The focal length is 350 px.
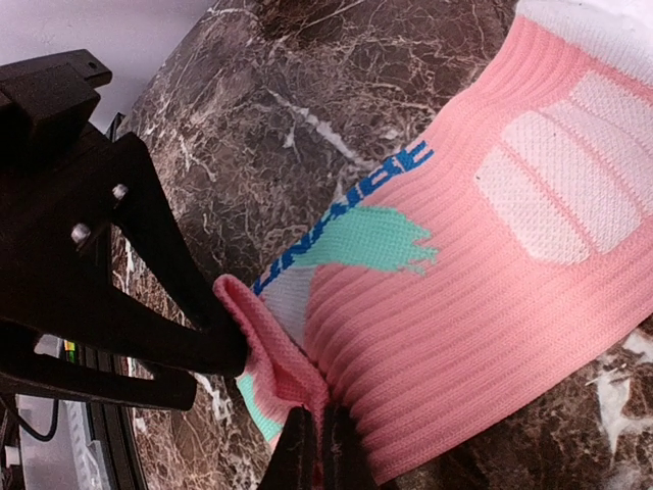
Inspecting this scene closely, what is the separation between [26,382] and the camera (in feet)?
0.233

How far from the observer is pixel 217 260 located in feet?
0.518

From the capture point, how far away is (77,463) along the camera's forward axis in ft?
0.670

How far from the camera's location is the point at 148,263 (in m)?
0.099

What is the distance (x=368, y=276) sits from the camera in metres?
0.097

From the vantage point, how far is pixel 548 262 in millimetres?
71

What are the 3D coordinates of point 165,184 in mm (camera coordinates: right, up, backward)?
(-104, 42, -222)

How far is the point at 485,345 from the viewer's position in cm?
7.6

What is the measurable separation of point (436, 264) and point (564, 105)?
5.9 cm

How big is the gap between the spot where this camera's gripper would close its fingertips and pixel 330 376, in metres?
0.015

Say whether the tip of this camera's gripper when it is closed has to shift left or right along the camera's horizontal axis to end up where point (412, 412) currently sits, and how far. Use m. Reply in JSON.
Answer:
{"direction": "right", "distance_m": 0.024}

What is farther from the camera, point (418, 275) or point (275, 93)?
point (275, 93)

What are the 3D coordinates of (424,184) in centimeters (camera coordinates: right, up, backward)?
(3.2, 1.8, -9.8)

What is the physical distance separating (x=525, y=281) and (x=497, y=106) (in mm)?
50

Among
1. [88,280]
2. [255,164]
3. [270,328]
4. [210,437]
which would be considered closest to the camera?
[88,280]

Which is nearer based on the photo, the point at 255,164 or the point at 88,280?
the point at 88,280

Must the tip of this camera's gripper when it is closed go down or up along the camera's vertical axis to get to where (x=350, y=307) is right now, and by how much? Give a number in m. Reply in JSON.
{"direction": "up", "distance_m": 0.034}

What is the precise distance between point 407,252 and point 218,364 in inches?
2.45

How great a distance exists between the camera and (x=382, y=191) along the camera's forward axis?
0.105m

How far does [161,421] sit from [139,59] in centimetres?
42.8

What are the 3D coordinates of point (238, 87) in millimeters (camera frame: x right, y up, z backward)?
(-50, 100, -203)

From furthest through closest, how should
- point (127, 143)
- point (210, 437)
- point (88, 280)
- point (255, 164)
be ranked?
point (255, 164), point (210, 437), point (127, 143), point (88, 280)

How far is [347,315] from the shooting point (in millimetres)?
97

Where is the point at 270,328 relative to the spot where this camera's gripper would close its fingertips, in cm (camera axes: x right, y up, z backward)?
(-1.5, 2.6, -1.4)

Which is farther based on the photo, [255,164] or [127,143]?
[255,164]

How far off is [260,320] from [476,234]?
70 mm
